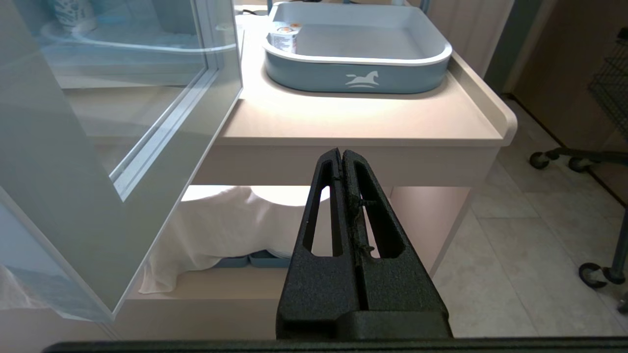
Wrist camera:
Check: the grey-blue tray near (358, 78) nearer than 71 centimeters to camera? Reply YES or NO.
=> YES.
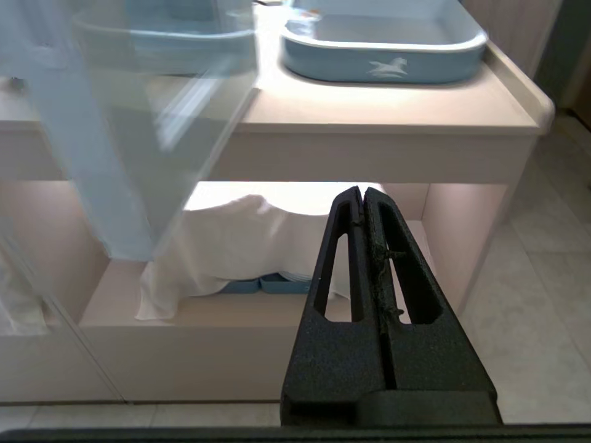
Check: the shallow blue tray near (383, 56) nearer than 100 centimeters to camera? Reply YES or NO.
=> YES.
